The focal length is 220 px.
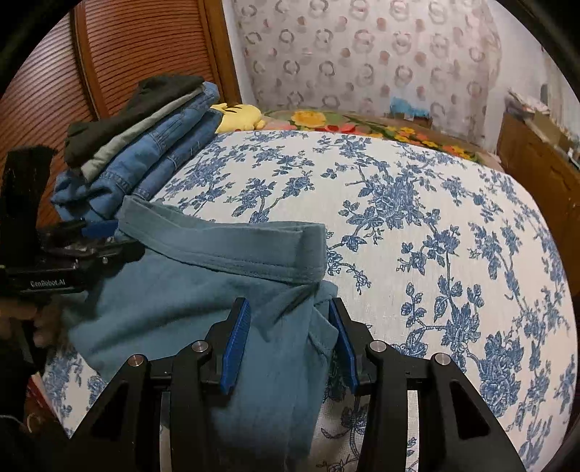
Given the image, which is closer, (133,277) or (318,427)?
(318,427)

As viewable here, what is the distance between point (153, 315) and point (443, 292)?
204 millimetres

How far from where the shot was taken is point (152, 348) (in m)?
0.120

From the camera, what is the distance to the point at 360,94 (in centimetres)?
156.0

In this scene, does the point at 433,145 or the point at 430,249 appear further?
the point at 433,145

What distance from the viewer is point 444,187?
0.213 meters

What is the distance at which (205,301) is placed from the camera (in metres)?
0.135

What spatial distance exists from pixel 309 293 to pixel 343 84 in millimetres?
2081

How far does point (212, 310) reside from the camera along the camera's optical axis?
0.135m

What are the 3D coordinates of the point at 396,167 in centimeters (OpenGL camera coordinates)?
(13.4, 10.1, -24.6)

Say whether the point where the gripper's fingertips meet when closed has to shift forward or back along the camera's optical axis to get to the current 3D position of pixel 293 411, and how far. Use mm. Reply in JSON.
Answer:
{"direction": "back", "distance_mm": 39}

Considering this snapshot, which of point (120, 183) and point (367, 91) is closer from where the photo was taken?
point (120, 183)

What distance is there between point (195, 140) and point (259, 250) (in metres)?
0.303

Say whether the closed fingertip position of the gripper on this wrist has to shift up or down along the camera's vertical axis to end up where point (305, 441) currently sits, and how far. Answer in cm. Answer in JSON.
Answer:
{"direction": "down", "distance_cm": 6.0}

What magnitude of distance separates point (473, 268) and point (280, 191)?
20.6 cm

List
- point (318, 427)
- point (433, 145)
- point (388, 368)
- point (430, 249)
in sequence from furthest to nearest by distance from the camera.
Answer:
point (433, 145), point (430, 249), point (318, 427), point (388, 368)

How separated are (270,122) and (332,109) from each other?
3.226ft

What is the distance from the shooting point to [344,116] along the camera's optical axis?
3.878 ft

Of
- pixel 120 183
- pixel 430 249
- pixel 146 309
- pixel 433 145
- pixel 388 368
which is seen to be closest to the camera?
pixel 388 368

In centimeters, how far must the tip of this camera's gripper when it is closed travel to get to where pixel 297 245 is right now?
3.9

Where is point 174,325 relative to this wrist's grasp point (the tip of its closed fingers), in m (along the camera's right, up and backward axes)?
(-0.075, -0.013, 0.000)

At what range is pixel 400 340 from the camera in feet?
0.405

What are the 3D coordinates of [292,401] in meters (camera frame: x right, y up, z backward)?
(0.002, -0.074, -0.093)

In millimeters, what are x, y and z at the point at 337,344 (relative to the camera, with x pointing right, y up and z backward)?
(22, -42, -92)

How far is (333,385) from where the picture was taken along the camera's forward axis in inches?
4.45

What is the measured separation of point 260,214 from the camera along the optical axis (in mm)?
219
